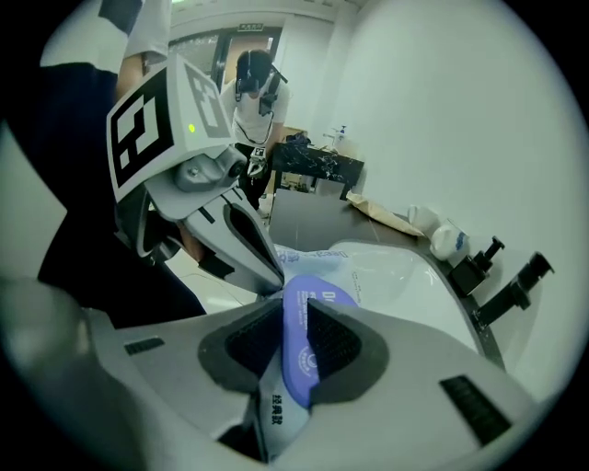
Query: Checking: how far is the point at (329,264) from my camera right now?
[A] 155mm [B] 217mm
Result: A
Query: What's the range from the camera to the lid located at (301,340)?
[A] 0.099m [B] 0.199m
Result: A
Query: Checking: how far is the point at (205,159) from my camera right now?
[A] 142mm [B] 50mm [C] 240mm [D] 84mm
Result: D
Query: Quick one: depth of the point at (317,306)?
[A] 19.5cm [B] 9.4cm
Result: B
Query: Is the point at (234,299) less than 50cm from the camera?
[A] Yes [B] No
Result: B
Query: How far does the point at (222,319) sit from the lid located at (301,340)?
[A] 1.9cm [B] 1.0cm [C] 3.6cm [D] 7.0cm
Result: D
